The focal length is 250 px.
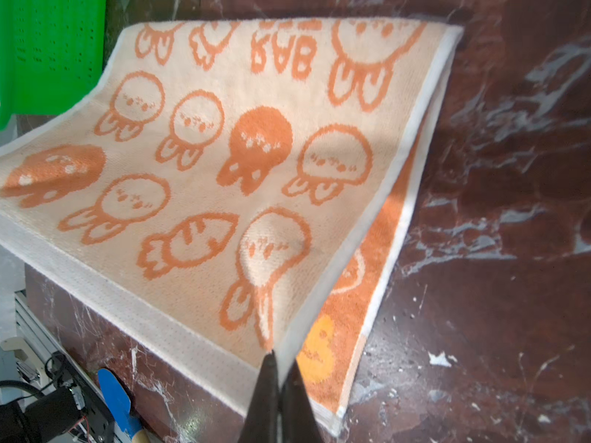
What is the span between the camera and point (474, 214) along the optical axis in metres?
0.15

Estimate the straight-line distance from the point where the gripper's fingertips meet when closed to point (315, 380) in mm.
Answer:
130

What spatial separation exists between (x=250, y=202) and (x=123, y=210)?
0.08 metres

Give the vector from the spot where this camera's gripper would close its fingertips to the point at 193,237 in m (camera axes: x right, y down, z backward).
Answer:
(-0.051, -0.042, -0.047)

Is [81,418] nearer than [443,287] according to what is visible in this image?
No

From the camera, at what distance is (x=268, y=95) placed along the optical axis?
176 millimetres

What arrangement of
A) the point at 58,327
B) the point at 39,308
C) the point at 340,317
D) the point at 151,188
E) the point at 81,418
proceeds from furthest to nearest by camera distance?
the point at 39,308 > the point at 58,327 > the point at 81,418 > the point at 340,317 > the point at 151,188

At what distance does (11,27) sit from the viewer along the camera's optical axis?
7.42 inches

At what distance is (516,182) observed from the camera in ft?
0.46

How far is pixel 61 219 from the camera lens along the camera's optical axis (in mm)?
145

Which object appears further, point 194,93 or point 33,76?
point 33,76

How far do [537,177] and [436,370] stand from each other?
0.12m

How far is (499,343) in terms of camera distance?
151mm

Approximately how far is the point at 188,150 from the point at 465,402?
0.25 m

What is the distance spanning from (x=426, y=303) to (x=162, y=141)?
22.0cm

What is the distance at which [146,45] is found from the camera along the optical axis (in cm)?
20.2

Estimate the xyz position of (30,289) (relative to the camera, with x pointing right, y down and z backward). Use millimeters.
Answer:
(-559, 135, -482)

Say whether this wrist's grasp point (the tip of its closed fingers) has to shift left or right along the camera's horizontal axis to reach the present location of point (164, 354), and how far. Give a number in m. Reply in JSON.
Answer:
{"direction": "left", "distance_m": 0.049}

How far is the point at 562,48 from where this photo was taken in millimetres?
128

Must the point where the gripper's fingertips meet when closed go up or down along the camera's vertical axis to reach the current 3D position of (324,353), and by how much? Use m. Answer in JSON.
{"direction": "down", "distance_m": 0.045}

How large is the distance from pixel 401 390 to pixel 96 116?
309 mm

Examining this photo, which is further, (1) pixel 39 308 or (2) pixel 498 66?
(1) pixel 39 308

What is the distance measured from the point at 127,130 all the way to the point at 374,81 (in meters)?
0.19

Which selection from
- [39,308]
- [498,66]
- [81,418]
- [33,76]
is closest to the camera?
[498,66]

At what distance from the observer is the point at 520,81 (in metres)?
0.14

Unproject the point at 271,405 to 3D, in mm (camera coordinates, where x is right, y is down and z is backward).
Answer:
(-7, 47, -67)

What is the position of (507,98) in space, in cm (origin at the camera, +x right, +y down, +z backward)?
(10.8, -5.9, -13.8)
